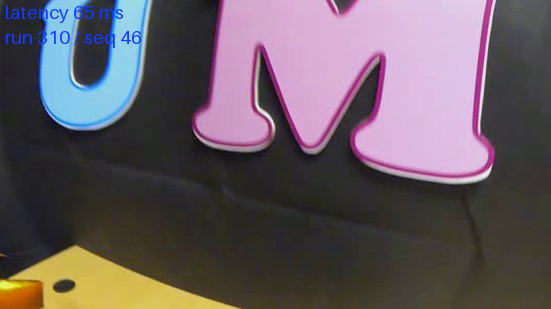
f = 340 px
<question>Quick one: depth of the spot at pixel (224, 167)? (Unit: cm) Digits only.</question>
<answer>41.4</answer>
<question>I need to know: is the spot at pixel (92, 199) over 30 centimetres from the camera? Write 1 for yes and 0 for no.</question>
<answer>1</answer>
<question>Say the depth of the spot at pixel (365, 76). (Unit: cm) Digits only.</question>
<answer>31.5</answer>
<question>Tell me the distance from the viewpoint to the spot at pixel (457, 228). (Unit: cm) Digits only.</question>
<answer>32.3</answer>
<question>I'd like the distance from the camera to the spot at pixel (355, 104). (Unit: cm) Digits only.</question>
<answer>32.8</answer>
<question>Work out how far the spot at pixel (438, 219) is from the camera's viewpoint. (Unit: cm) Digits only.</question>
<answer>33.0</answer>
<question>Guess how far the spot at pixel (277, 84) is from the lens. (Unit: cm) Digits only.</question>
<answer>35.1</answer>
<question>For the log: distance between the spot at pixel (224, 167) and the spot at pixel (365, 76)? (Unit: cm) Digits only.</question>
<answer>21.1</answer>
